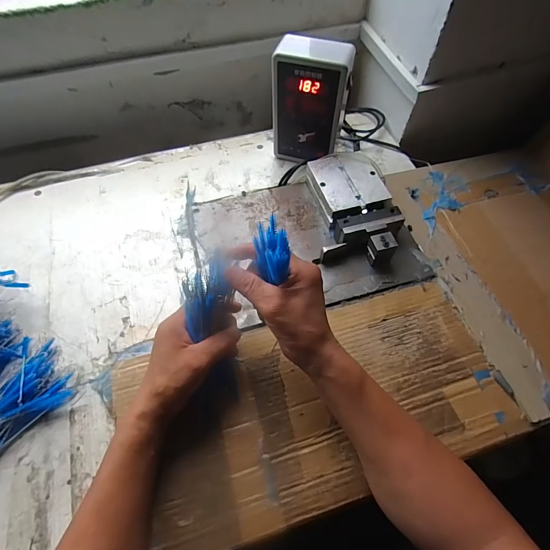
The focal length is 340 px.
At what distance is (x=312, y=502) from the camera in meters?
0.345

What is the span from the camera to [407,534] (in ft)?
1.020

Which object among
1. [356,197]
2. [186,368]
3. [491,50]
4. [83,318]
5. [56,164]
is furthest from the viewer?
[56,164]

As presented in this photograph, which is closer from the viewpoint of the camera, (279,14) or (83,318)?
(83,318)

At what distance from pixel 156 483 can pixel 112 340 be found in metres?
0.183

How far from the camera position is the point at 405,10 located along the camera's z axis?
0.543m

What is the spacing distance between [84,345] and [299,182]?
0.405m

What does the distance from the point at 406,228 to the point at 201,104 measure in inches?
18.95

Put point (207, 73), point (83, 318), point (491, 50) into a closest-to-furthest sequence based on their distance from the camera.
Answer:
point (83, 318) → point (491, 50) → point (207, 73)

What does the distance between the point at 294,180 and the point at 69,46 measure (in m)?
0.414

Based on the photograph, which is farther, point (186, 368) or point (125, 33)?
point (125, 33)

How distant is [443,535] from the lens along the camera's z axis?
0.286m

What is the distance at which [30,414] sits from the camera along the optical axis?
0.377 meters

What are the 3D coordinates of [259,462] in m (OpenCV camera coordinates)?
(-0.017, 0.202, 0.363)

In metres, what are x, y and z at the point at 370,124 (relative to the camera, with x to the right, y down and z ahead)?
(0.191, -0.300, 0.670)

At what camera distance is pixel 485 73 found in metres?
0.569

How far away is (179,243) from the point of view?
52.0 centimetres

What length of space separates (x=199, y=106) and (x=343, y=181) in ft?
1.229

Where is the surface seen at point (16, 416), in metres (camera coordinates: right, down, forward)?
(-0.287, 0.157, 0.373)

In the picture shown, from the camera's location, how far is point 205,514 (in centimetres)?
33.9

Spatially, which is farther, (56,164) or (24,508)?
(56,164)

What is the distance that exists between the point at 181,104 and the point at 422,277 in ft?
1.848

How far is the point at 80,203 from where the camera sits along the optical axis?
0.563m
